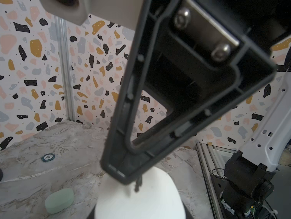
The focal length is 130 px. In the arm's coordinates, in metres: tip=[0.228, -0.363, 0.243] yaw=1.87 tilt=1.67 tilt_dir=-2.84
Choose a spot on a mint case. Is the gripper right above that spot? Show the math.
Mint case: pixel (59, 200)
Where the gripper would land: (137, 197)
Gap right in the picture ~ -0.164 m
Gap up in the picture ~ 0.152 m (measured in the arm's xy plane; from this camera angle, the point appears below the landing spot)
Picture right, in the arm's axes = (cos(yaw), sin(yaw)) = (cos(1.87), sin(1.87)) = (-0.295, 0.956)
Picture up, in the arm's axes = (-sin(yaw), cos(yaw)) = (-0.956, -0.295)
Move = gap right * picture right + gap up * picture up = -0.164 * (-0.295, 0.956) + 0.152 * (-0.956, -0.295) = (-0.097, -0.202) m
New position = tip + move = (0.228, -0.363) + (-0.097, -0.202) = (0.131, -0.565) m
Length of the move = sqrt((-0.097)**2 + (-0.202)**2) = 0.224 m
Lined up (within 0.02 m)? 0.224 >= 0.02, so no
